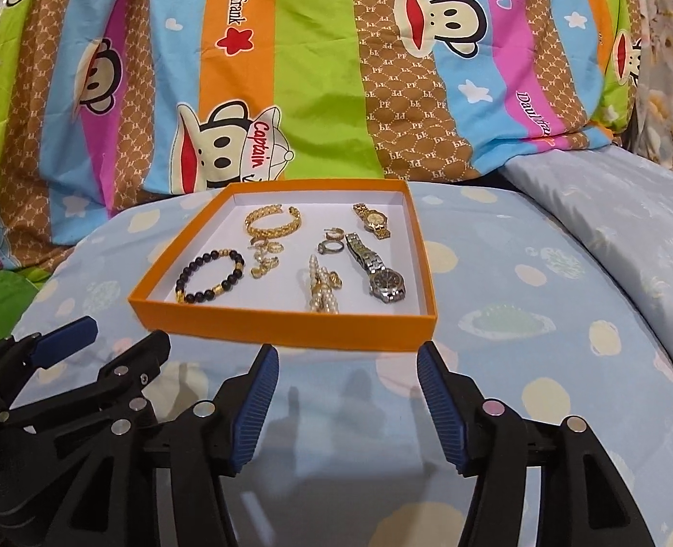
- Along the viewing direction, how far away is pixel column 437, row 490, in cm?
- Looks like 10.6 centimeters.
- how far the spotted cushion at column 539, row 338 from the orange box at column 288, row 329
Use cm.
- roughly 16.8 centimeters
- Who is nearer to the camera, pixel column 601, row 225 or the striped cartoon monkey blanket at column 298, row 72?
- Looks like pixel column 601, row 225.
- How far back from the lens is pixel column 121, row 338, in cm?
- Around 19.0 centimeters.
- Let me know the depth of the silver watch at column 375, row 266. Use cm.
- That's 23.0 centimeters.
